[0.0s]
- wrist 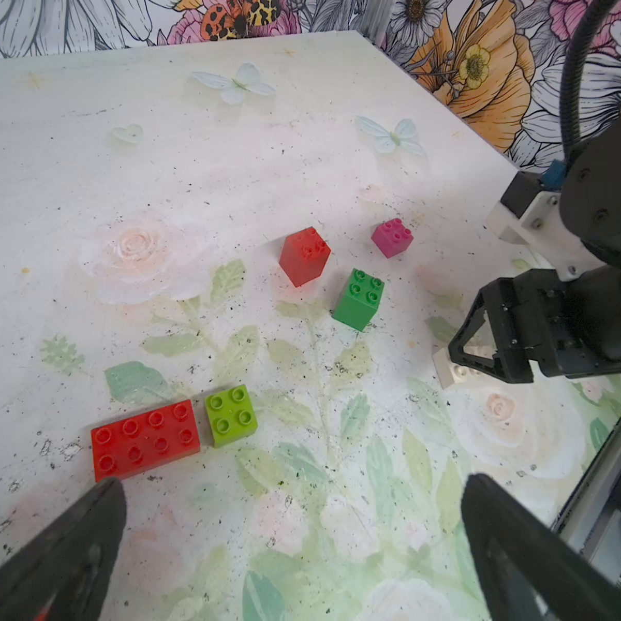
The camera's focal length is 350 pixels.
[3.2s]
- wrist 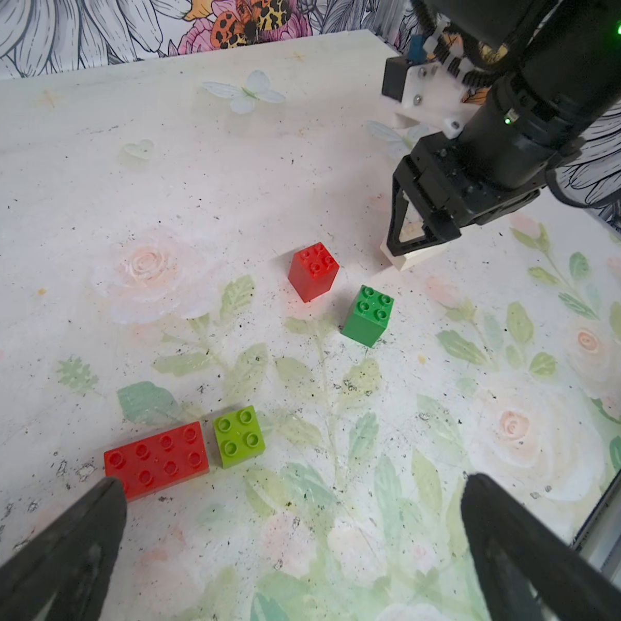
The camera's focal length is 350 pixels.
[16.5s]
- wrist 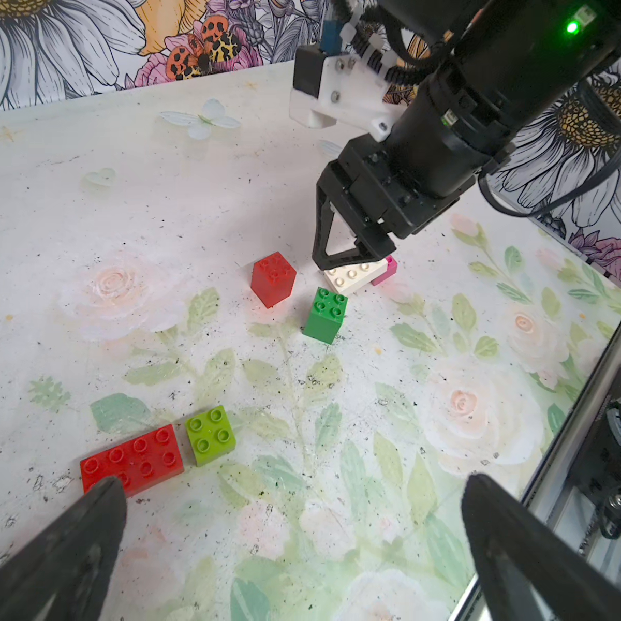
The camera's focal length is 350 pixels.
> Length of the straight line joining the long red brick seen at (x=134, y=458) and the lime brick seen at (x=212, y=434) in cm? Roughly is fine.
Approximately 5 cm.
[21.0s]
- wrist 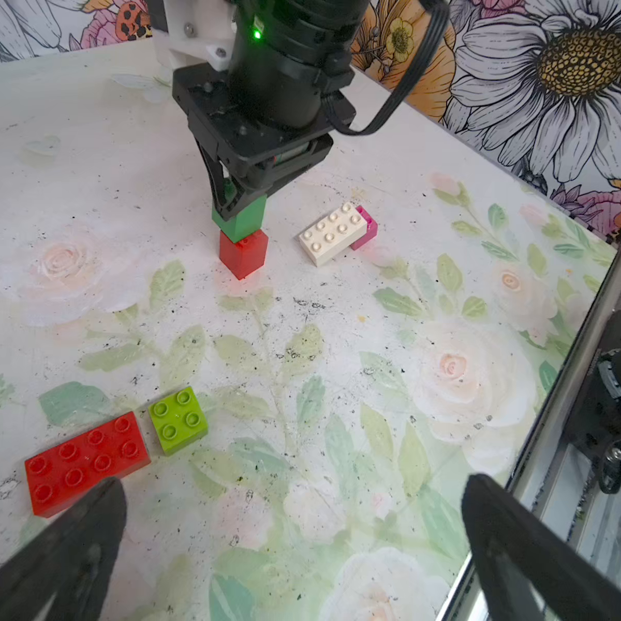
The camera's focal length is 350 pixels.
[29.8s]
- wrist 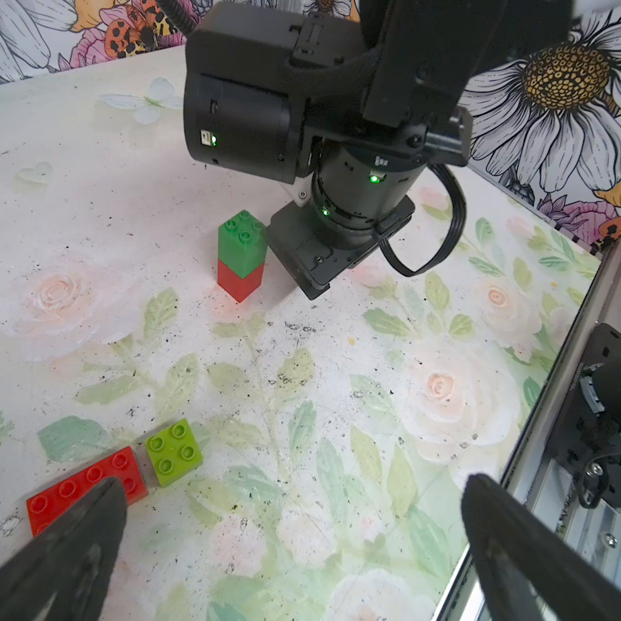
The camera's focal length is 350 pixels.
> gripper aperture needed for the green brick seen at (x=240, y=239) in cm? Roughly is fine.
Just about 5 cm.
